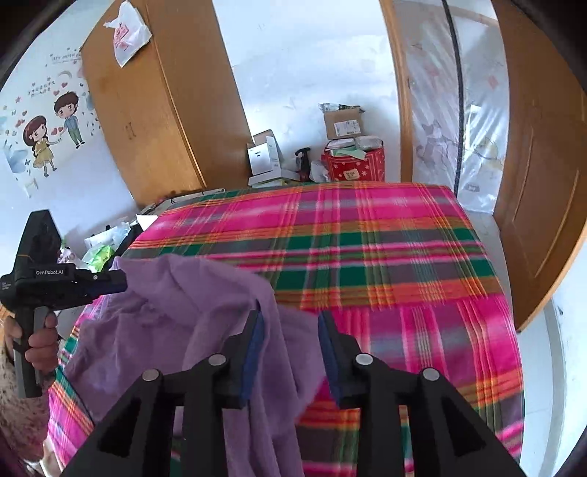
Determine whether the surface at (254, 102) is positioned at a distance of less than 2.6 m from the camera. yes
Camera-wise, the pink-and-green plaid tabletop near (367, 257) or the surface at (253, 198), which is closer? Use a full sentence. Between the pink-and-green plaid tabletop near (367, 257) and the surface at (253, 198), the one more in the foreground is the pink-and-green plaid tabletop near (367, 257).
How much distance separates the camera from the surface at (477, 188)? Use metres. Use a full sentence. From where the picture was taken, the surface at (477, 188) is about 1.200 m away.
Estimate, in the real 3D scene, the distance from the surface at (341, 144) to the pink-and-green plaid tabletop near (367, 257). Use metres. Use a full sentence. A straight line from the surface at (341, 144) to the pink-and-green plaid tabletop near (367, 257) would be 0.945 m long.
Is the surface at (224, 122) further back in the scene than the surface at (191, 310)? yes
